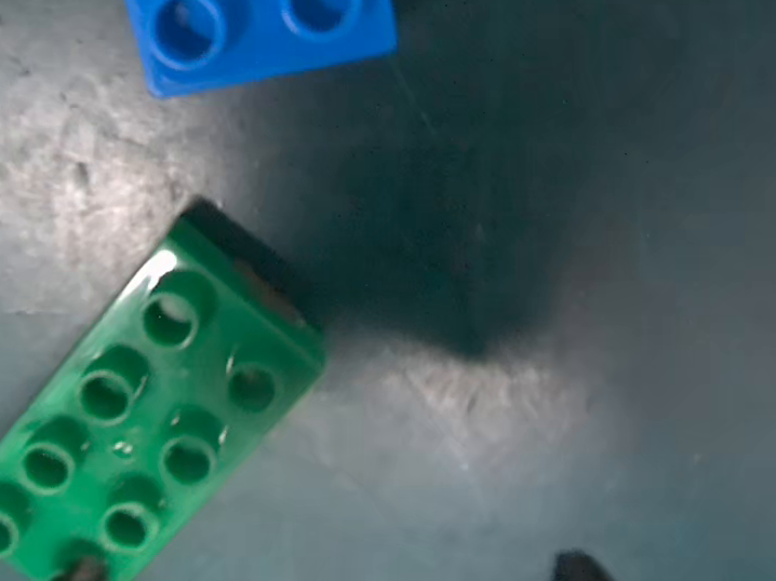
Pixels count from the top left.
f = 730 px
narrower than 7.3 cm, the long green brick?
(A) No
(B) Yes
B
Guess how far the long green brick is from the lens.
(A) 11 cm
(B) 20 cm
A
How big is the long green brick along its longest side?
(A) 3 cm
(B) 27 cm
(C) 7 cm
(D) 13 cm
C
